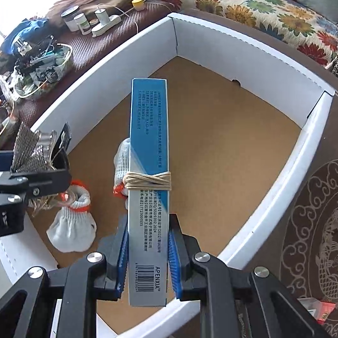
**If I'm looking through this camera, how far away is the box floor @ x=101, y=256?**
7.5 cm

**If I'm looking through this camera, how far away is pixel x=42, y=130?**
24.9 cm

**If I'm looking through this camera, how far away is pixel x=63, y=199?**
24.2 cm

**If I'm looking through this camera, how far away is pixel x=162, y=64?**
36.6 cm

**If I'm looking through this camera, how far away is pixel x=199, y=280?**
7.0 cm

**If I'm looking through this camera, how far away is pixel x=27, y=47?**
48.4 cm

